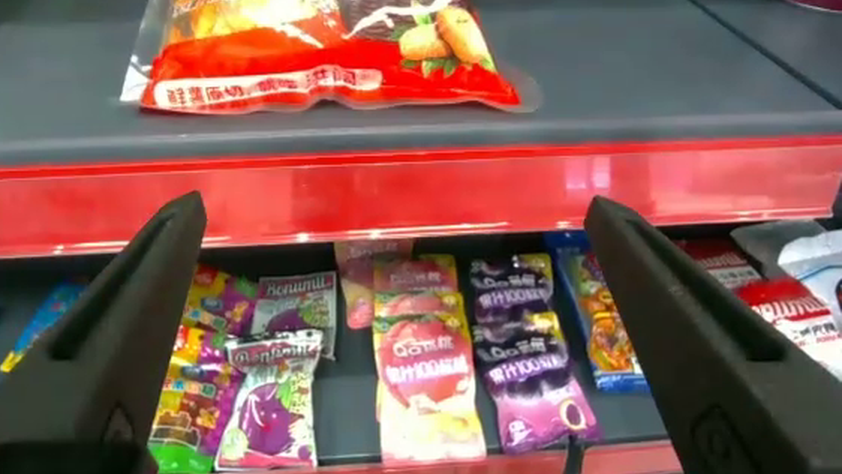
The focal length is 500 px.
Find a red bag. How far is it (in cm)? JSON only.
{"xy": [331, 30], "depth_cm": 21.6}
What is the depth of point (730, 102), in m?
0.238
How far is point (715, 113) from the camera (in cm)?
23.0
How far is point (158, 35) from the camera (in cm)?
23.7
